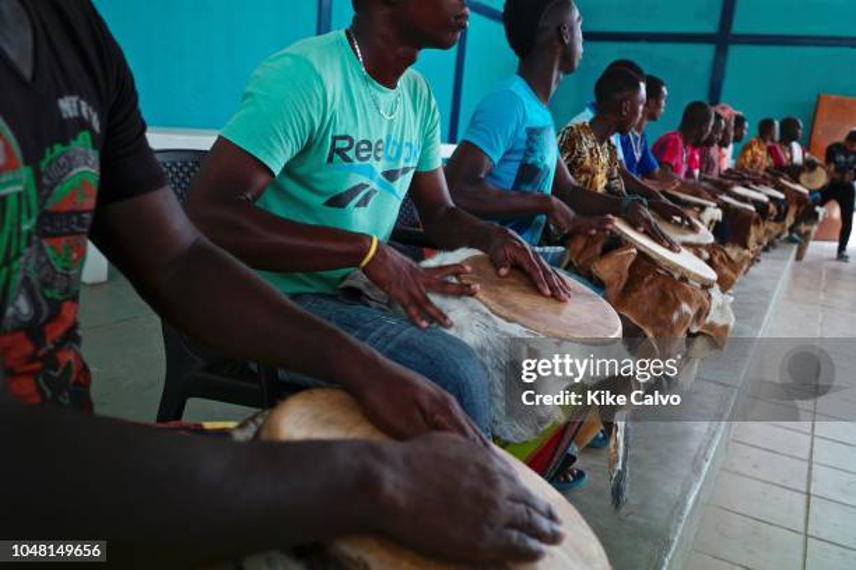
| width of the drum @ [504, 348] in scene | 0.28 meters |
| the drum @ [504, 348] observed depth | 2.12 meters |
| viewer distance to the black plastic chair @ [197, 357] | 2.33 meters |
